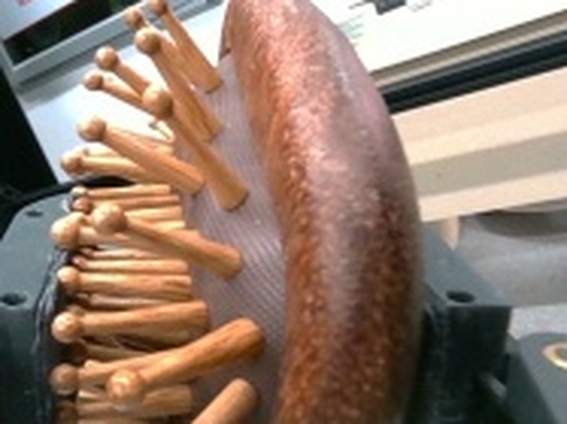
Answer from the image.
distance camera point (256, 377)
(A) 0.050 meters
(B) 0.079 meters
B
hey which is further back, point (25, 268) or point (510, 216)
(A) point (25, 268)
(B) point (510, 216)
B
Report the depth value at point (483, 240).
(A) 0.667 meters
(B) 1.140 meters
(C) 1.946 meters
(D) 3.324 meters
C
